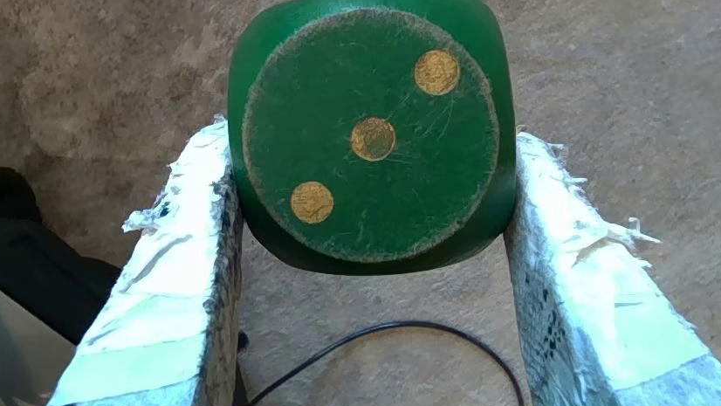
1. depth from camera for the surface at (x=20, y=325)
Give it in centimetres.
35.2cm
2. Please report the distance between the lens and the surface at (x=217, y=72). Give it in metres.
0.536m
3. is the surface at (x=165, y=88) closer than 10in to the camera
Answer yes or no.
no
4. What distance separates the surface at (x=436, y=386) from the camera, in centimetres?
66.8cm
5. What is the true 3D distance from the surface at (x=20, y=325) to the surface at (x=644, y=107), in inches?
22.5in
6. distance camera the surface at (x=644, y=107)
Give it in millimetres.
572mm
